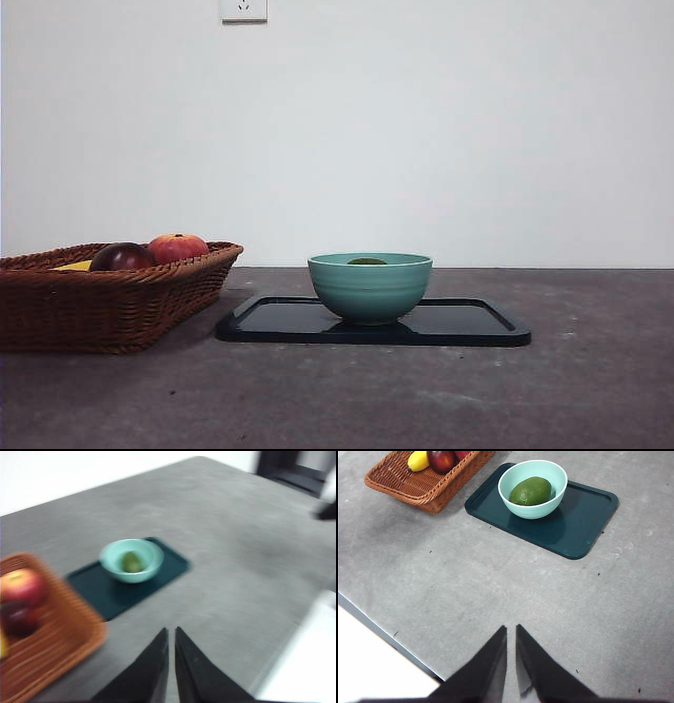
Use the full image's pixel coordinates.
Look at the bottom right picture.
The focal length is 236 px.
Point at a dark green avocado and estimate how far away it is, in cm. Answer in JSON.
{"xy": [531, 491], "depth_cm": 40.8}
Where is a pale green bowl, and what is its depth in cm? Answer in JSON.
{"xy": [556, 483], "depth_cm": 42.8}
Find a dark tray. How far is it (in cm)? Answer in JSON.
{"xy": [584, 524], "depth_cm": 41.9}
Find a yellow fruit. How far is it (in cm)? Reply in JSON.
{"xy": [417, 459], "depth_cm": 52.1}
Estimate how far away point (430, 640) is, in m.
0.357
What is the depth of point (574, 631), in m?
0.333
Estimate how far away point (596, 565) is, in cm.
38.0
